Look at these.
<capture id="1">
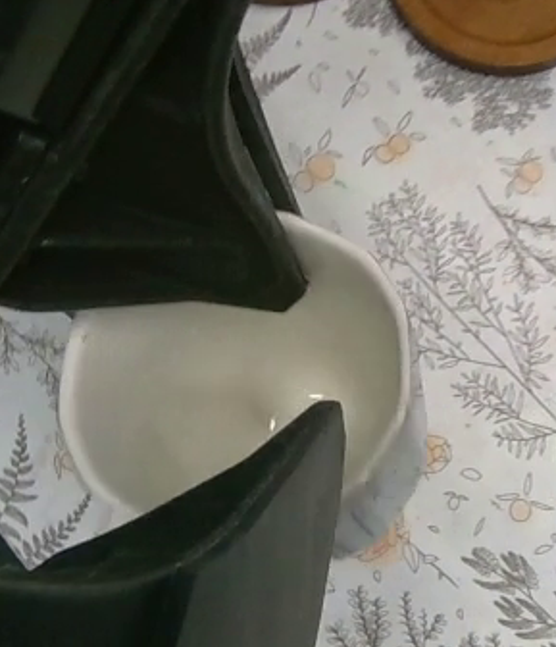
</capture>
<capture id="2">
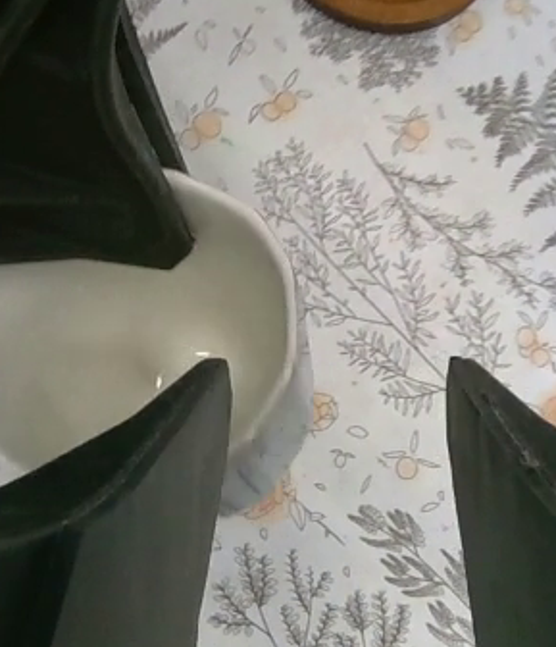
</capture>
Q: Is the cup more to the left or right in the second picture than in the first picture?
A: left
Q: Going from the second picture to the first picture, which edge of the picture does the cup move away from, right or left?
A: left
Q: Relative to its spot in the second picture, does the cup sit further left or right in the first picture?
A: right
